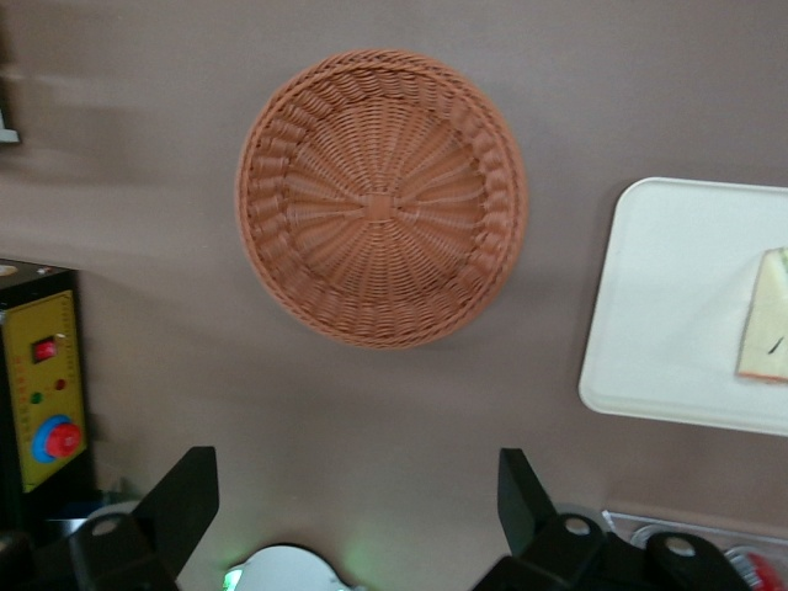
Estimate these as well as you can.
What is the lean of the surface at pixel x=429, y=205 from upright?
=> 89°.
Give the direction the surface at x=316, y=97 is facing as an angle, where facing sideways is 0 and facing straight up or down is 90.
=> 28°.
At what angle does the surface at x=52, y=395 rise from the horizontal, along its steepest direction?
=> 89°.
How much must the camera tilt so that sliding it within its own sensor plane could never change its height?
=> 17°.
